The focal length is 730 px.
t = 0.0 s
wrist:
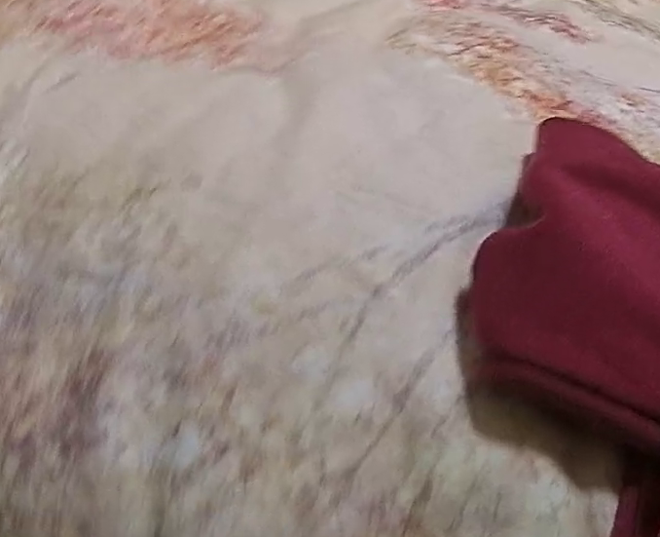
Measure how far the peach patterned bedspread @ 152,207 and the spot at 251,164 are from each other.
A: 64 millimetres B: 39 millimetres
B

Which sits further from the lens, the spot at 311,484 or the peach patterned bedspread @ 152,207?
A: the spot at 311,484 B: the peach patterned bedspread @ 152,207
B

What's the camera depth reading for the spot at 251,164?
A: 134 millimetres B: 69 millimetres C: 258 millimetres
C

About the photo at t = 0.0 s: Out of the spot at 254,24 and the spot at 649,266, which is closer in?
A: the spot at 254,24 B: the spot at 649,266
B

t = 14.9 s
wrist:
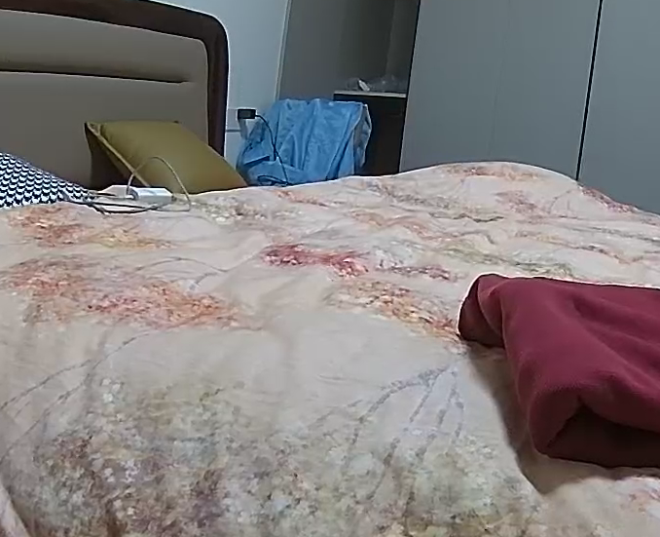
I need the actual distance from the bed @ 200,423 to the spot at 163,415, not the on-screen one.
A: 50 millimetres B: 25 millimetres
B

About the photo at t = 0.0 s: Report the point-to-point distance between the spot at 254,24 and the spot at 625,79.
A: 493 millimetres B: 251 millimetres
B

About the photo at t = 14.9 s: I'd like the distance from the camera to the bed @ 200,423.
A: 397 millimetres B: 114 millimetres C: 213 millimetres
A

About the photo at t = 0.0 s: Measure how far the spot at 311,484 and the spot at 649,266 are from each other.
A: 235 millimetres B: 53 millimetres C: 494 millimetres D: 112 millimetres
D

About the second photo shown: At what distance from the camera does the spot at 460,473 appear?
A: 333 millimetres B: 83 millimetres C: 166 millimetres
A

